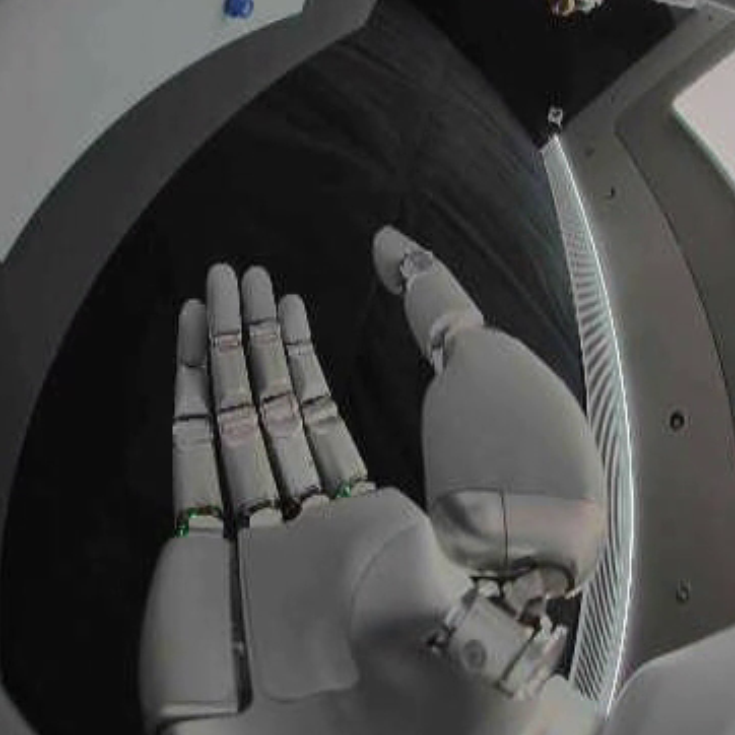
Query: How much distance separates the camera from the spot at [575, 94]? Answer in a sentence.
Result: The spot at [575, 94] sits 1.81 m from the camera.
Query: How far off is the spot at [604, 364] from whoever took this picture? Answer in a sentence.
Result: The spot at [604, 364] is at a depth of 1.21 m.
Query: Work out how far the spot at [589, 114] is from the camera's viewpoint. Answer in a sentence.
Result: From the viewpoint of this photo, the spot at [589, 114] is 1.78 m away.
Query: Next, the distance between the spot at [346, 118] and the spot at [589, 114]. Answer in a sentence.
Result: The distance from the spot at [346, 118] to the spot at [589, 114] is 2.98 m.
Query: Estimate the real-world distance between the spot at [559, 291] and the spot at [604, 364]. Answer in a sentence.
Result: The 3D distance between the spot at [559, 291] and the spot at [604, 364] comes to 0.44 m.
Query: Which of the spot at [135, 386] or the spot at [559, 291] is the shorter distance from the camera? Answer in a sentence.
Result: Comparing how far the spot at [135, 386] and the spot at [559, 291] are from the camera, the nearer is the spot at [135, 386].
